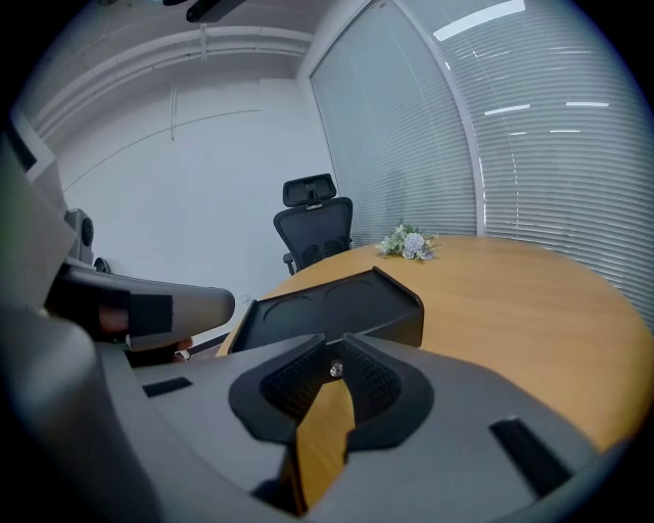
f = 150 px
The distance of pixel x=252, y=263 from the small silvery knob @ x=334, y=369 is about 1370 mm.
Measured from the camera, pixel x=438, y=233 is 732 mm away.
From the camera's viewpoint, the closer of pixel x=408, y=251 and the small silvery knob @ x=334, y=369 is the small silvery knob @ x=334, y=369.
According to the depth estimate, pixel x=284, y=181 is 1307 mm from the camera.
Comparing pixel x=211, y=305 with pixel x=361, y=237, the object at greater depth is pixel x=361, y=237.
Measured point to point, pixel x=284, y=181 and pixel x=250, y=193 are 326 mm apart.
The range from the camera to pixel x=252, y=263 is 1314 mm.
